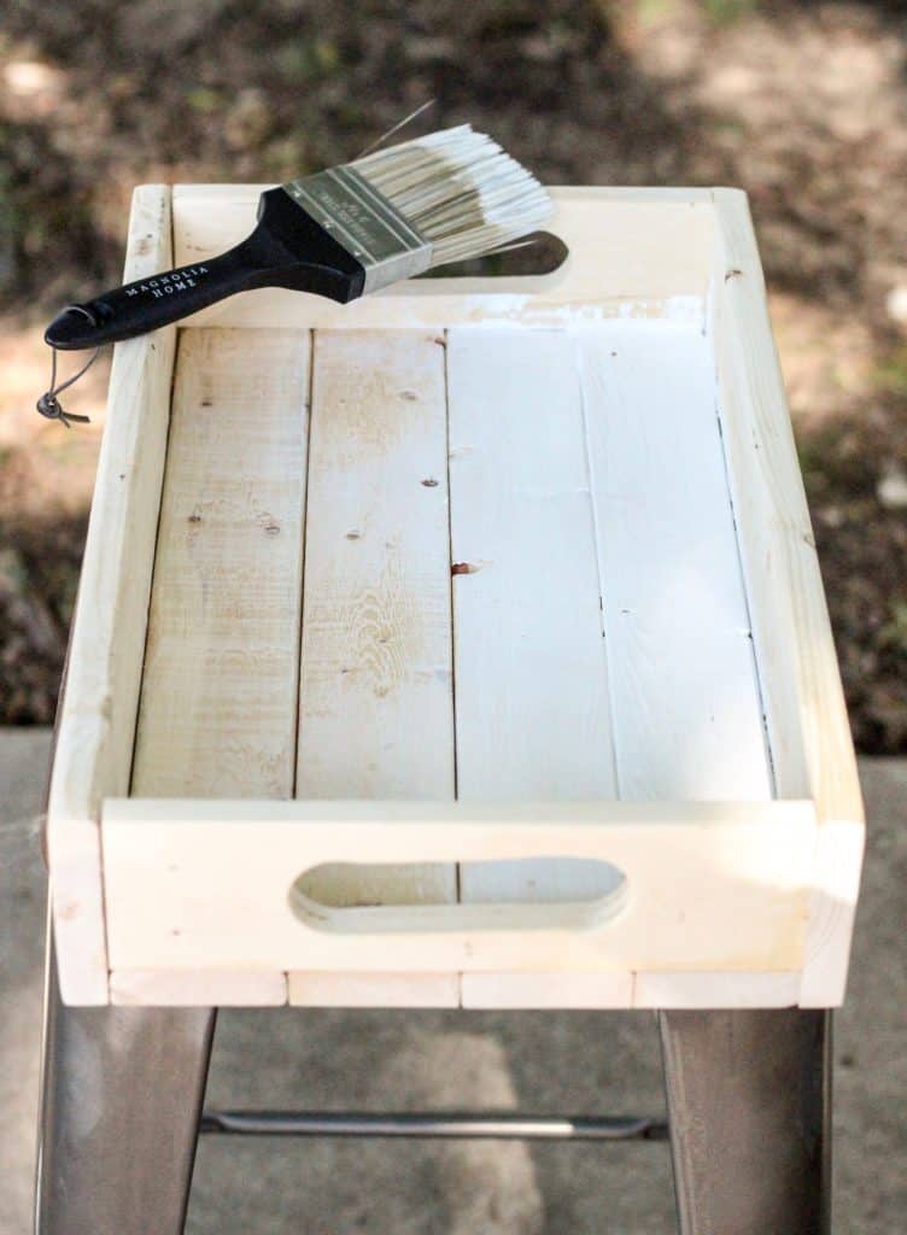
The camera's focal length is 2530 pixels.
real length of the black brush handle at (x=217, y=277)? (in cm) I make the black brush handle at (x=217, y=277) about 13.0 cm.
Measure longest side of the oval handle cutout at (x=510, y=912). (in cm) That's around 12.8 cm.
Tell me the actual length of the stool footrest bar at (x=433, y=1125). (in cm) It's about 23.1 cm long.
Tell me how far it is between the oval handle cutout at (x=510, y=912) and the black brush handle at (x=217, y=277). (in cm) Close to 30.8 cm.
